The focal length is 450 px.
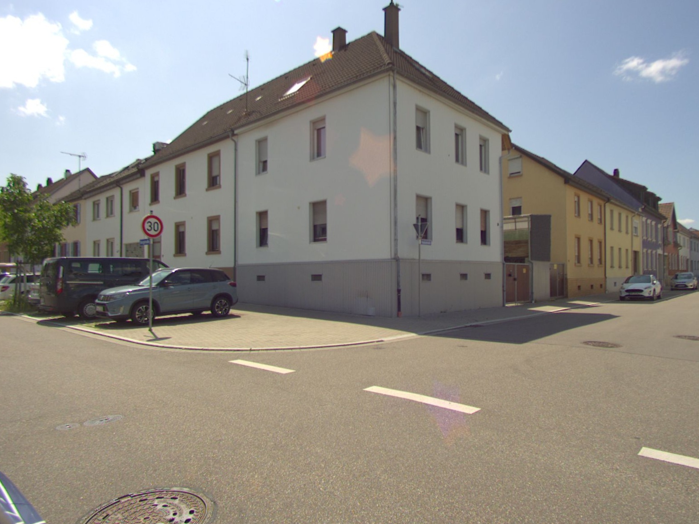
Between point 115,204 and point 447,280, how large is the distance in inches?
952

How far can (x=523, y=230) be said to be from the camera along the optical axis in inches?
1002

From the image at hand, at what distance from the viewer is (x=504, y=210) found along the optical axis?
20.1 m

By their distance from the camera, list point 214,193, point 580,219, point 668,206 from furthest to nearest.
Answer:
point 668,206 → point 580,219 → point 214,193

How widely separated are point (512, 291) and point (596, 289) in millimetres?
13725

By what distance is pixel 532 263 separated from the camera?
22353 millimetres

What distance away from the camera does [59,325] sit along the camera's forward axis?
1376 centimetres

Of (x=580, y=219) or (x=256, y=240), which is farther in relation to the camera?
(x=580, y=219)

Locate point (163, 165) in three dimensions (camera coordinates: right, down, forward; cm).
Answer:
(-1049, -531, 2552)

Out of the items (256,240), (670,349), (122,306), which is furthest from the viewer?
(256,240)

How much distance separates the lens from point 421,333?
459 inches

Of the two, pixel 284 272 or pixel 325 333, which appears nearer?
pixel 325 333

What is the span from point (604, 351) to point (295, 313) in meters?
10.1

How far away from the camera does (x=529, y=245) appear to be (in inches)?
879

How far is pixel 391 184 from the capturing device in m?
14.3

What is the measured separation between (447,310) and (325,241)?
16.9 feet

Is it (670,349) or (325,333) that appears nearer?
(670,349)

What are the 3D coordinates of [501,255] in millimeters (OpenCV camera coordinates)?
(6810, -266, 19981)

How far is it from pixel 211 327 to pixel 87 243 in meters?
26.9

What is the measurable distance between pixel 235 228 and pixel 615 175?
1887 inches

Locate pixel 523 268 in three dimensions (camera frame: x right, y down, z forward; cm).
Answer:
(837, 29, 2155)

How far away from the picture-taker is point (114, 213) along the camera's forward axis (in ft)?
100

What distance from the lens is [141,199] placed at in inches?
1080
